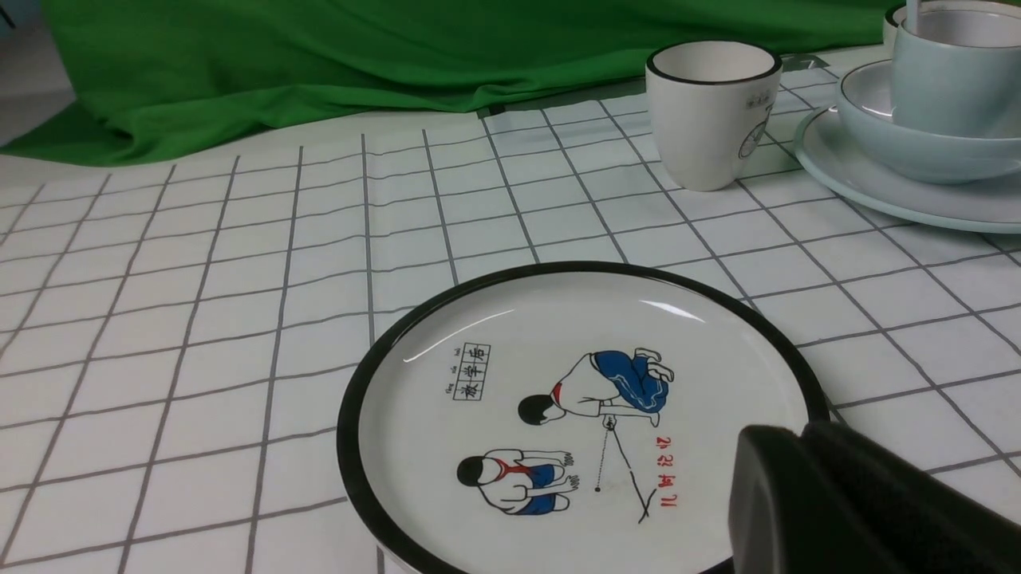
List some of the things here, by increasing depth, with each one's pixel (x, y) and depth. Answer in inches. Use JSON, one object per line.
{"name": "white plate", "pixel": [577, 417], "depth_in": 11.8}
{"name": "light blue cup", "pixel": [960, 73], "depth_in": 15.2}
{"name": "white cup", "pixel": [711, 102], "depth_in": 16.0}
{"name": "light blue bowl", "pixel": [864, 107], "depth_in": 17.8}
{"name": "white plate", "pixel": [823, 147], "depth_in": 18.2}
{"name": "green cloth", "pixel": [152, 80], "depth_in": 22.7}

